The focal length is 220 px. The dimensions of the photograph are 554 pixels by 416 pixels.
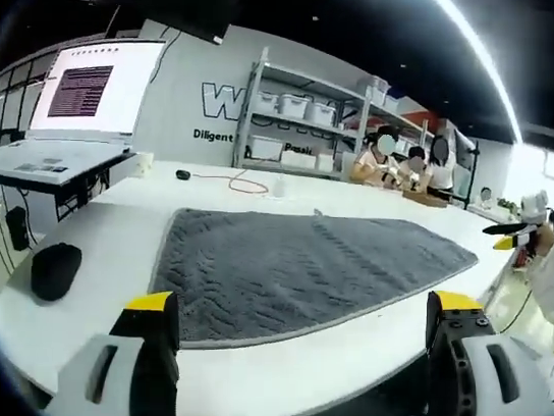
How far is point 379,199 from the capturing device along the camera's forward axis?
41.28 inches

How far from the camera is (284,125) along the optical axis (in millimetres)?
2885

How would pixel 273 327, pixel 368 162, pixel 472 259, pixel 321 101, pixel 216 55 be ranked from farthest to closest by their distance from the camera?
1. pixel 321 101
2. pixel 216 55
3. pixel 368 162
4. pixel 472 259
5. pixel 273 327

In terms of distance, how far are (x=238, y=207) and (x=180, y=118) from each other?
240.3 cm

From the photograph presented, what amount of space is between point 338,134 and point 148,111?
8.075 ft

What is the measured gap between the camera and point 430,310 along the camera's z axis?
84 millimetres

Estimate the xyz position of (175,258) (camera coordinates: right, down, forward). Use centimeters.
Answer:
(-13.8, 6.8, 26.5)

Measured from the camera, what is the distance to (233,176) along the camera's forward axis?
0.936m

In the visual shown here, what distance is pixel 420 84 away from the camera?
2776mm

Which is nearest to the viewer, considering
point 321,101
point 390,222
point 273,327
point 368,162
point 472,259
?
point 273,327

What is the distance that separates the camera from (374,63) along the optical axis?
2.668 metres

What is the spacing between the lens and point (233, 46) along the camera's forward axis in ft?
7.405

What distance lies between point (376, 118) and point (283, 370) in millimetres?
3788

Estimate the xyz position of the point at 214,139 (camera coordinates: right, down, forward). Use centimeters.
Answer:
(-82.3, -87.2, 261.2)

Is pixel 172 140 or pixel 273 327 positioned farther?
pixel 172 140

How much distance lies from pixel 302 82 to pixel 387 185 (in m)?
1.744

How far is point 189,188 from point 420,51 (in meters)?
3.290

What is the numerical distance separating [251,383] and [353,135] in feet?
9.511

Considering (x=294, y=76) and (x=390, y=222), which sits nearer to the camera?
(x=390, y=222)

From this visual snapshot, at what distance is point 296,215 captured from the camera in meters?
0.542

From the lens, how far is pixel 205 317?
0.595 feet

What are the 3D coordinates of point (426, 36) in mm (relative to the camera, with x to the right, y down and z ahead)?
(1762, -2132, 1521)

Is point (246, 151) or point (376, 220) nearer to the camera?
point (376, 220)
